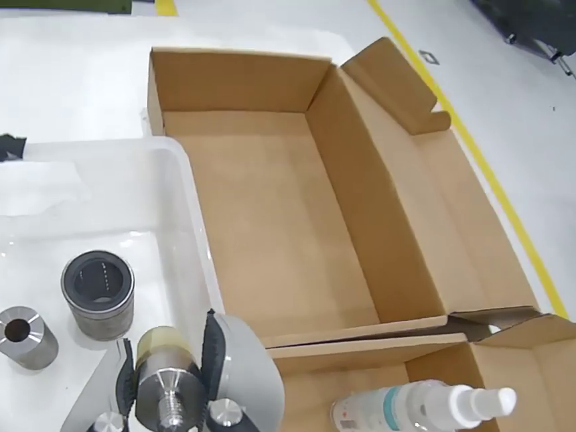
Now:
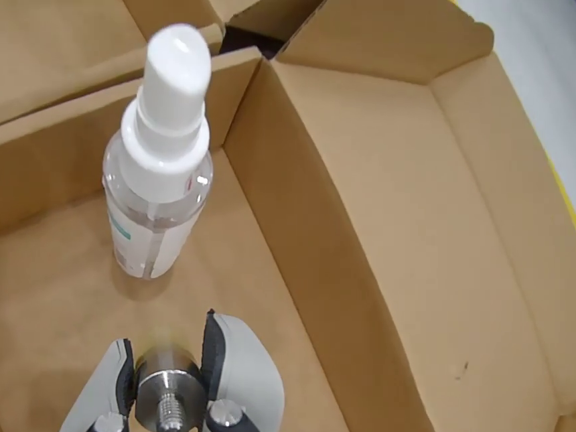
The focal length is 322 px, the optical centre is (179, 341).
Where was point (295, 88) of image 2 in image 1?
[479, 360]
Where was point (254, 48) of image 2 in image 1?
[462, 334]
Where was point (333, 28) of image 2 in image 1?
[506, 334]
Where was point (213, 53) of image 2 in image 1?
[436, 327]
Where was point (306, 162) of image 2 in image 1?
hidden
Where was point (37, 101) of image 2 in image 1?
[351, 334]
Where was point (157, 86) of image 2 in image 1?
[491, 406]
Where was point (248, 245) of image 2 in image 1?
hidden
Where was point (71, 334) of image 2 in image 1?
out of view
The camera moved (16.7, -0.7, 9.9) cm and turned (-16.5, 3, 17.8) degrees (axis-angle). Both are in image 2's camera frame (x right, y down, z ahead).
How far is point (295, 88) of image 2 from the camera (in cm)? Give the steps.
In image 1: (479, 360)
Lens distortion: too large to triangulate
Depth by eye ≈ 15.4 cm
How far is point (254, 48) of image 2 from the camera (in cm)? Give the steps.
In image 1: (462, 334)
Lens distortion: too large to triangulate
Depth by eye ≈ 14.8 cm
